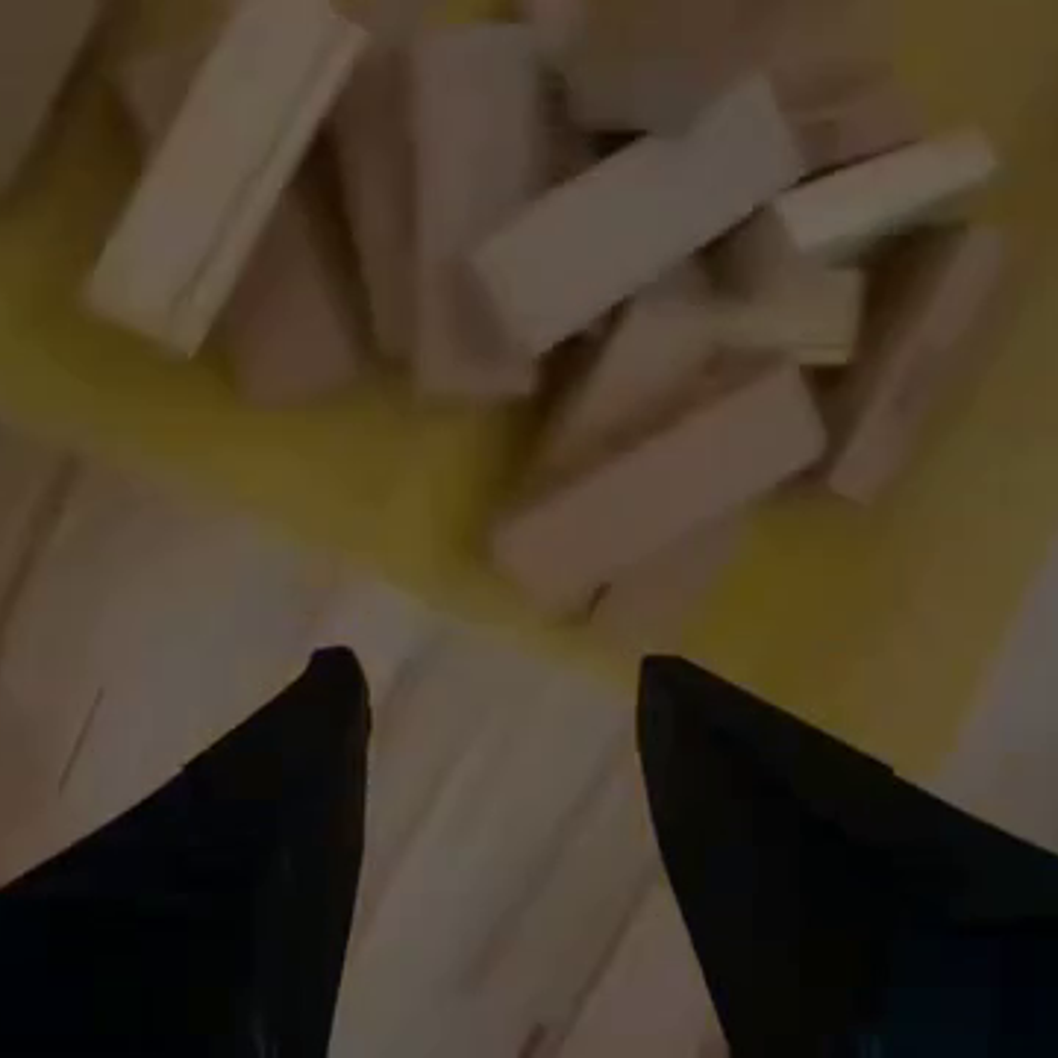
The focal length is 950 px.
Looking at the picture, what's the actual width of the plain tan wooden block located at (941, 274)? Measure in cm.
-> 2.1 centimeters
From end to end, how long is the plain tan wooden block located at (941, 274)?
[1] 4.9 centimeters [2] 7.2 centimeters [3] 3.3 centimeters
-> 2
